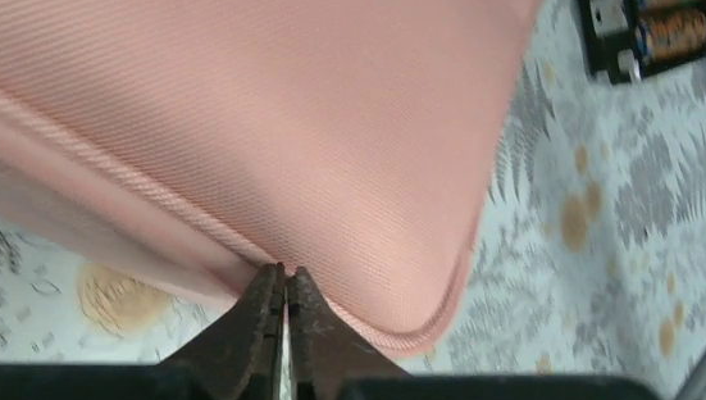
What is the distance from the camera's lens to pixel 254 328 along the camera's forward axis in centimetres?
9.5

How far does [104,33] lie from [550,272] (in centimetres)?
38.5

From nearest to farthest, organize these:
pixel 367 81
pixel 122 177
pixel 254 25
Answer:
pixel 122 177, pixel 254 25, pixel 367 81

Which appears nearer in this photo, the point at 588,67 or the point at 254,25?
the point at 254,25

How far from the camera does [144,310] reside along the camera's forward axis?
21.2 cm

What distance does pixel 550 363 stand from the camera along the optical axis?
428 millimetres

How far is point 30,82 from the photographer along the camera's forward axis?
11.1cm

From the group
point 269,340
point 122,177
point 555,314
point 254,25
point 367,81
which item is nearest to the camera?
point 269,340

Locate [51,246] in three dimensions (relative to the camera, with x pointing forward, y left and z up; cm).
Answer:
(18.8, 10.9, -1.7)

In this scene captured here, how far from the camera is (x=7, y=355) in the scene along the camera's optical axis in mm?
177

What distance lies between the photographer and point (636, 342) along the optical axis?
53.7 centimetres

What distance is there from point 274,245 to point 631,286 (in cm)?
48.0

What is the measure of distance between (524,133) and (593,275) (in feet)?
0.487

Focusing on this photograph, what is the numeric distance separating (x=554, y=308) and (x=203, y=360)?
0.400 meters

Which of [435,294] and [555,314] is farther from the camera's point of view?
[555,314]

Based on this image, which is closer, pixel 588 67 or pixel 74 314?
pixel 74 314

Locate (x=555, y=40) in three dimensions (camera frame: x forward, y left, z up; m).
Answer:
(0.456, -0.158, 0.126)

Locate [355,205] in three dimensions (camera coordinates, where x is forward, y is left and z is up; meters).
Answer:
(0.165, 0.000, -0.002)

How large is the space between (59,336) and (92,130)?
10.8 cm

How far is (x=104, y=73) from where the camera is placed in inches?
4.73

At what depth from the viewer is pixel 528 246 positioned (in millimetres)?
414

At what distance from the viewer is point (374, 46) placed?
0.177 m

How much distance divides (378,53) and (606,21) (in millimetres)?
359
